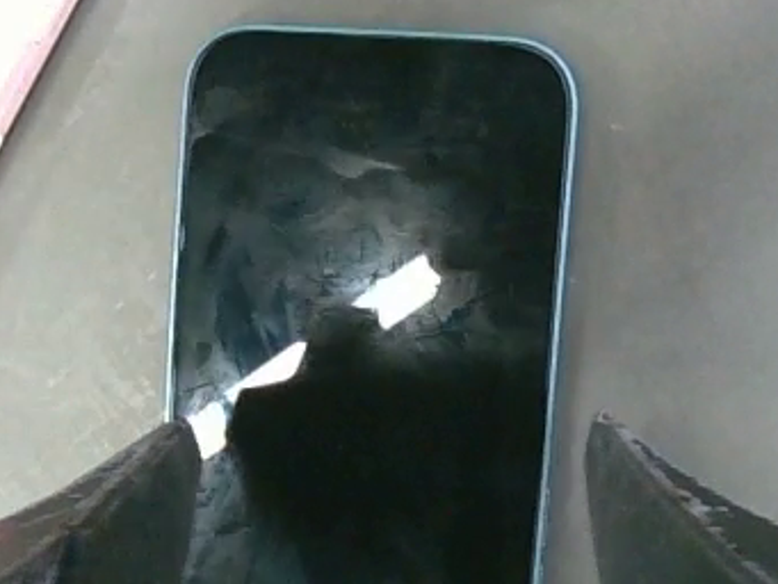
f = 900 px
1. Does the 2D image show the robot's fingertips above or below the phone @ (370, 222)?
below
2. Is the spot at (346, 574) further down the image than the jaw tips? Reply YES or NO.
YES
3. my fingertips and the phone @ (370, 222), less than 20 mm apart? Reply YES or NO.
NO
